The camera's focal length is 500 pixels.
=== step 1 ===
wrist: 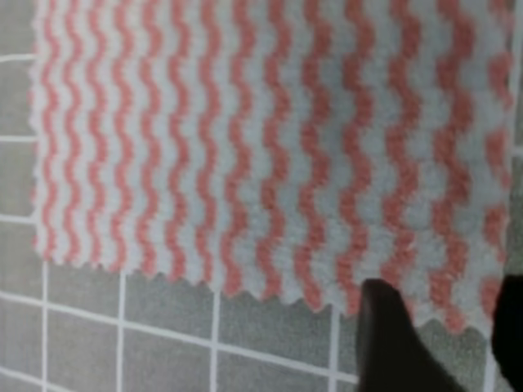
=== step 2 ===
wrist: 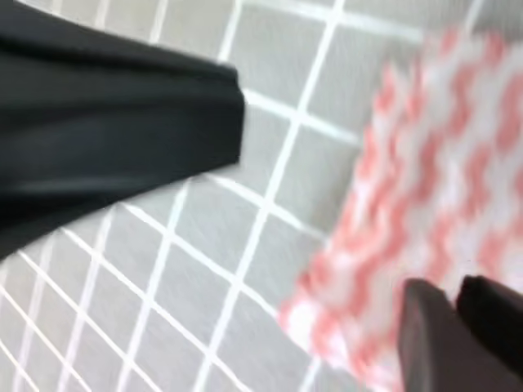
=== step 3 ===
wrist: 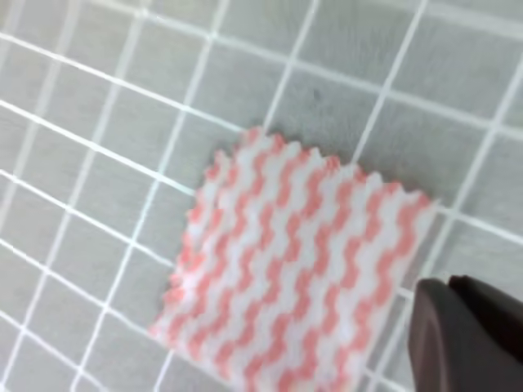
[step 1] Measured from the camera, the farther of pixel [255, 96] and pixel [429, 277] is pixel [255, 96].
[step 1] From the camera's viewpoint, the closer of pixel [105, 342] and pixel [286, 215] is pixel [286, 215].
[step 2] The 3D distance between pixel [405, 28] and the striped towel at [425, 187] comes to 5.2 cm.
